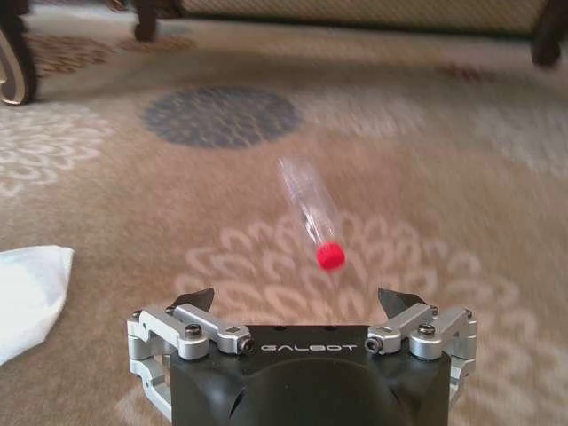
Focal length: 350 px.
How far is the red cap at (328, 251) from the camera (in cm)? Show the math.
Physical size ~ 3.0 cm
Edge pixels: (324, 243), (336, 267)
Size in pixels = sqrt((336 - 324)**2 + (267 - 243)**2) = 27 px
Depth = focal length * physical size / size in pixels = 350 * 3.0 / 27 = 38.9 cm
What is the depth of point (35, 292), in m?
0.365
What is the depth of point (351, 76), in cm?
106.0
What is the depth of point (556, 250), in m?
0.477
